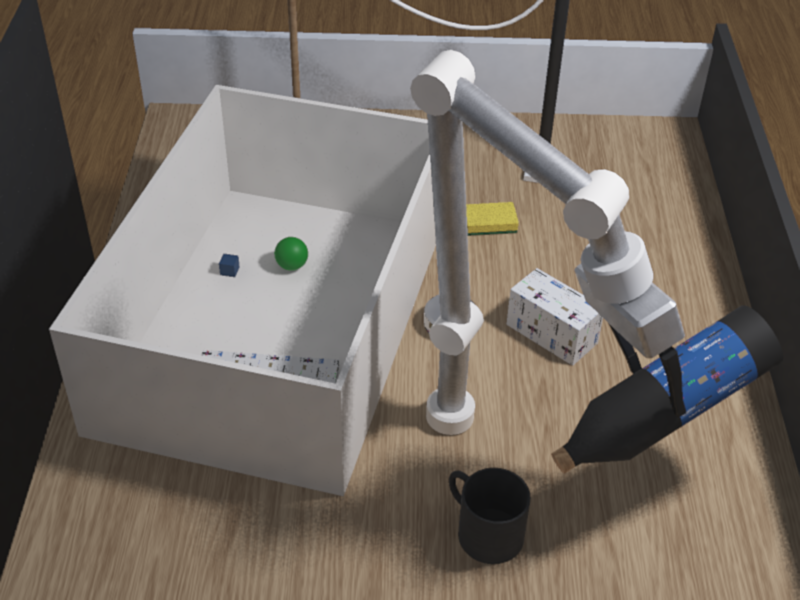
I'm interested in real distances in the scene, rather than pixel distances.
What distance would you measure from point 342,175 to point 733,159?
68.3cm

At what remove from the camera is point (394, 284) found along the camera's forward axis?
66.01 inches

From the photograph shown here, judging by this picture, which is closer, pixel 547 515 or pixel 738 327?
pixel 738 327

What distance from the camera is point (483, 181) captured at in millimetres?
2120

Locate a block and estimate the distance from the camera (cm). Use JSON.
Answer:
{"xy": [229, 265], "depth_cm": 190.0}

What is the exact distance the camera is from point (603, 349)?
71.51 inches

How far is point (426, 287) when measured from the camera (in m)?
1.912

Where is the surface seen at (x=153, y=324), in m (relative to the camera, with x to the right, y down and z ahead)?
(-0.391, 0.039, 1.835)

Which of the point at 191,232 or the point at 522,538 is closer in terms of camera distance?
the point at 522,538

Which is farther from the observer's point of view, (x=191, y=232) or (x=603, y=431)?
(x=191, y=232)

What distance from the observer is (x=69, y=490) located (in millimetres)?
1603

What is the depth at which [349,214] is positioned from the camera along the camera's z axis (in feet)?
6.694

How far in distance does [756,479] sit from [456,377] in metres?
0.450

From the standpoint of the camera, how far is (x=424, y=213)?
71.42 inches

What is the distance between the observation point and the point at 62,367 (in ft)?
5.150

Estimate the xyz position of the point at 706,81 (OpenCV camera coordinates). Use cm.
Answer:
(58.8, -41.9, 221.7)

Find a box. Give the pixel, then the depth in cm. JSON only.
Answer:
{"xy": [553, 316], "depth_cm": 176.0}

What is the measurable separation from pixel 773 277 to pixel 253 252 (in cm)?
84.5

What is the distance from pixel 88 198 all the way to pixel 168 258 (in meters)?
1.281
